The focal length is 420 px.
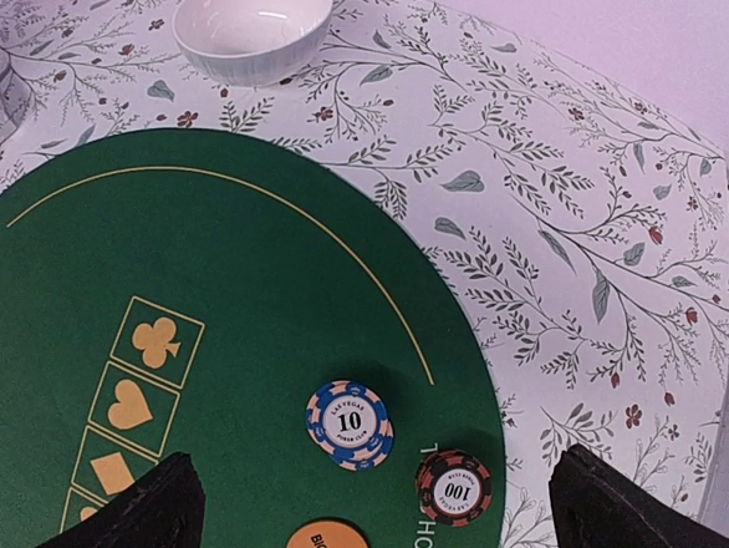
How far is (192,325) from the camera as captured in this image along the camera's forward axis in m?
0.244

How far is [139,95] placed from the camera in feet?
0.981

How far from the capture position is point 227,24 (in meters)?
0.286

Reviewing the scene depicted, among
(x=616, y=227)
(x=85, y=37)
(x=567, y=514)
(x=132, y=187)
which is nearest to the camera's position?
(x=567, y=514)

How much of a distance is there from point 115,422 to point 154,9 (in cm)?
38.1

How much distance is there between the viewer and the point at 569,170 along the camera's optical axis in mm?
304

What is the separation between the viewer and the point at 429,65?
0.327m

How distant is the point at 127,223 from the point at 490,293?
0.823 feet

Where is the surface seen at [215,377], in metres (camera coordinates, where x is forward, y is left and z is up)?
(0.236, 0.088, -0.062)

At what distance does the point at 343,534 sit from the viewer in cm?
21.0

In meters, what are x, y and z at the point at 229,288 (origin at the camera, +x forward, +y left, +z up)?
(0.253, 0.083, -0.009)

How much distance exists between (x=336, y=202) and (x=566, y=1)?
28.3 centimetres

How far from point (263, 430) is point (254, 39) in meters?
0.285

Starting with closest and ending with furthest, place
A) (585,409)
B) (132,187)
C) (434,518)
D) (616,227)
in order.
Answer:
(434,518), (585,409), (132,187), (616,227)

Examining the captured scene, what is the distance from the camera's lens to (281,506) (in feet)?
0.706

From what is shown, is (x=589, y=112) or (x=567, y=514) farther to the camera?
(x=589, y=112)

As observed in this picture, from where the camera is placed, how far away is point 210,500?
0.212m

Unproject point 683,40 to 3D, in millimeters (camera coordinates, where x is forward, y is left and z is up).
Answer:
(266, -289, 209)

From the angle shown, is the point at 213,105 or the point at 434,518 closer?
the point at 434,518

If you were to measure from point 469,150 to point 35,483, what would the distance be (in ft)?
1.285

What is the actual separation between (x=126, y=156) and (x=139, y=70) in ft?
0.315

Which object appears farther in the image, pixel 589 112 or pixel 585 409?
pixel 589 112

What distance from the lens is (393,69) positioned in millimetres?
322
